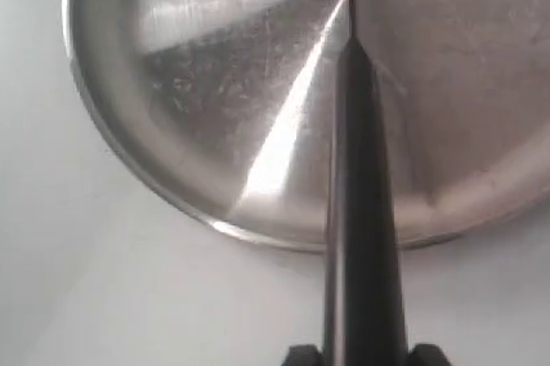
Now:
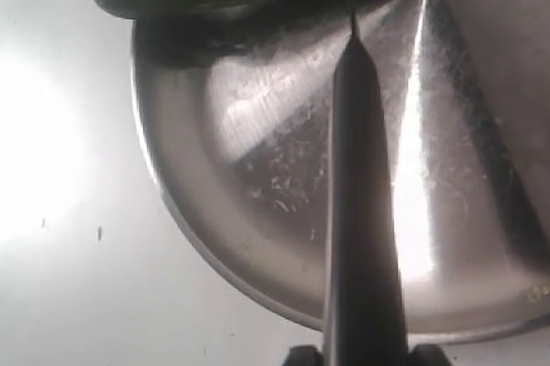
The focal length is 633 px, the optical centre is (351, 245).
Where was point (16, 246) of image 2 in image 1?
out of view
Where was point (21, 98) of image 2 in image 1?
out of view
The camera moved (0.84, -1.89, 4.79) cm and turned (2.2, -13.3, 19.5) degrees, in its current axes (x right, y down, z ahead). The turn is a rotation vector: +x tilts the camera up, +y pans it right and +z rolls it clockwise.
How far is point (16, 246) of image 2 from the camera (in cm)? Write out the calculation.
In image 1: out of view, so can't triangulate
Depth: about 30.3 cm
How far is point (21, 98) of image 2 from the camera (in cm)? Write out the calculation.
In image 1: out of view, so can't triangulate
Depth: about 32.8 cm
